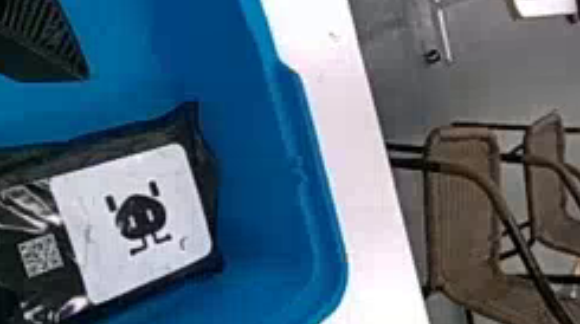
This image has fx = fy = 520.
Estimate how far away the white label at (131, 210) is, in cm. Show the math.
Real span: about 5.3 cm
Edge pixels: (115, 162), (154, 279)
Span in pixels = sqrt((154 - 115)^2 + (279 - 162)^2) = 123 px
Depth = focal length * real span / span in pixels = 520 * 5.3 / 123 = 22.4 cm
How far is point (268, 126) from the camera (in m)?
0.249
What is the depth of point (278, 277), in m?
0.265
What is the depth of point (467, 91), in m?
2.403
